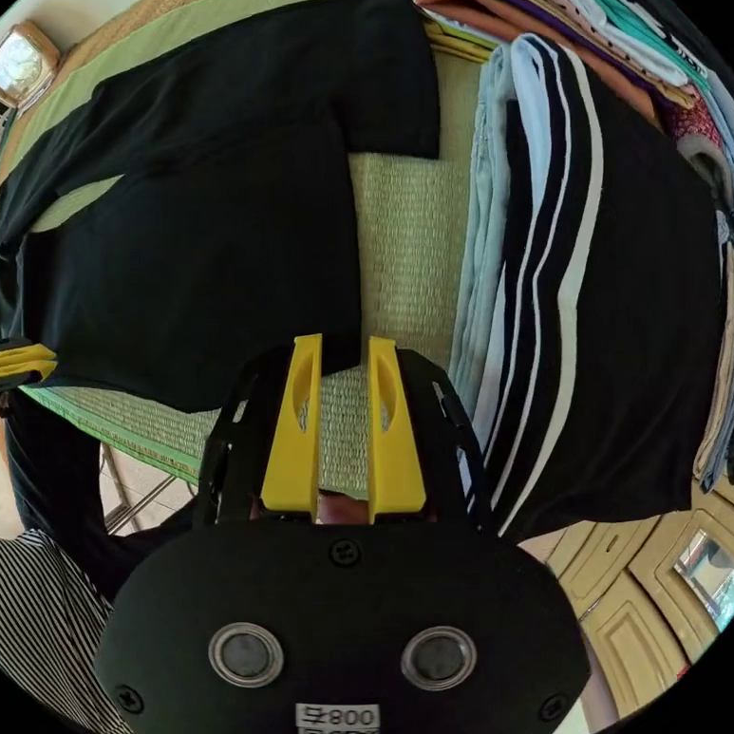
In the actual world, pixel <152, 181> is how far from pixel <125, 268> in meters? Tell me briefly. It comes to 0.091 m.
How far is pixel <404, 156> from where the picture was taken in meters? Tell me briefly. Pixel <404, 156> sits about 0.166 m away.
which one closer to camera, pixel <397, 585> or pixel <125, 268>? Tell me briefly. Should be pixel <397, 585>.
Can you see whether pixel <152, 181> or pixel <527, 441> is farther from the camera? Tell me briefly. It would be pixel <152, 181>.
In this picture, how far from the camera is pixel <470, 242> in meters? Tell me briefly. I'd say 0.176 m.
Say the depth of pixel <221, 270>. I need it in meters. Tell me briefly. About 0.178 m from the camera.
